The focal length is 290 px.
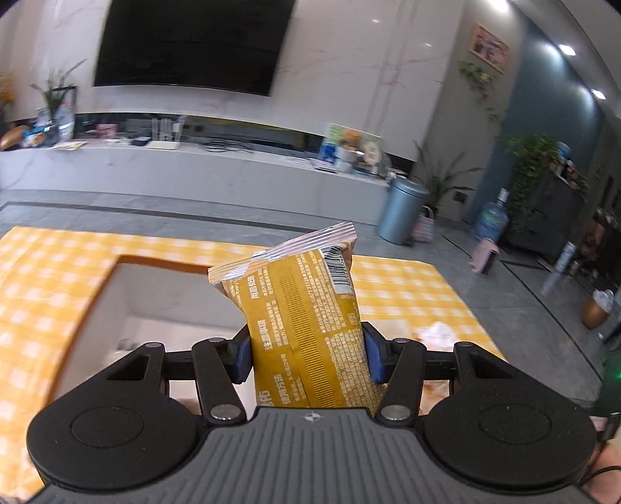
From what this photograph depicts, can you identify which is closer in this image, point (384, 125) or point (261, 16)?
point (261, 16)

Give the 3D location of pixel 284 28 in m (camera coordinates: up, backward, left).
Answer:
(1.344, -1.291, 0.159)

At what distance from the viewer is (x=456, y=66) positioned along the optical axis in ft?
5.406

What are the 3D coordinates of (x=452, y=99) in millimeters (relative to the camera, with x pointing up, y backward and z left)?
(1233, -1804, -1089)

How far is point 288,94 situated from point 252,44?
416 mm

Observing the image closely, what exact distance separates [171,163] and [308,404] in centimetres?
172.5

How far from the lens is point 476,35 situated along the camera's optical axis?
1.492 metres

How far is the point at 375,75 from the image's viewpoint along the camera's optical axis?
164.1cm

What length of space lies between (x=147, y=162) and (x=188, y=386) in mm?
1576

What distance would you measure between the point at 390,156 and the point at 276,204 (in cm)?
93.4

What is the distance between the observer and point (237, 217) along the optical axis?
5.320 ft

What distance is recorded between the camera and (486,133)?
200.3 centimetres

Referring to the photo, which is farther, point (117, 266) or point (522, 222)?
point (522, 222)

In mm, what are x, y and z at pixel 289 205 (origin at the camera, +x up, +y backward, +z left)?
(334, -1809, 140)

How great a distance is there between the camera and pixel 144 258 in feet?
1.106

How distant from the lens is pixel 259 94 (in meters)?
1.518

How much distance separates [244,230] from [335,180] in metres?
0.665

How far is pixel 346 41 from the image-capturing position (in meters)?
1.481

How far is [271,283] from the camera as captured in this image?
132 millimetres

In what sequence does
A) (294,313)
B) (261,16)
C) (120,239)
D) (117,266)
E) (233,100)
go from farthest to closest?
(233,100) → (261,16) → (120,239) → (117,266) → (294,313)

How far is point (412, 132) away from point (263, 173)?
1.154 metres

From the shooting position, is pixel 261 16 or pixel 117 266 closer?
pixel 117 266

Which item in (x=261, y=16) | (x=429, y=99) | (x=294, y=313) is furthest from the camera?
(x=429, y=99)
